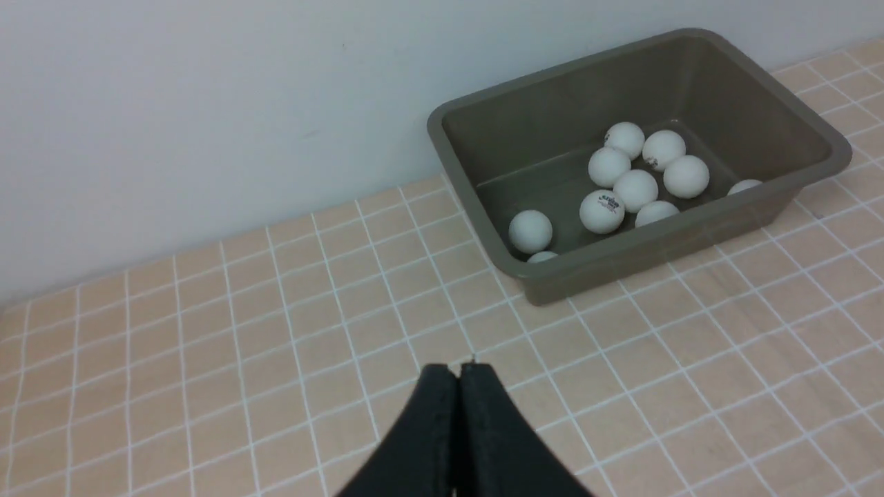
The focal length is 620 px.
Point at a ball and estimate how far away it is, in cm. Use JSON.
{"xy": [609, 161], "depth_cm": 60.9}
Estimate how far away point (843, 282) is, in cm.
53.3
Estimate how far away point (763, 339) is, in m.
0.51
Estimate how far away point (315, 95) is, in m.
0.58
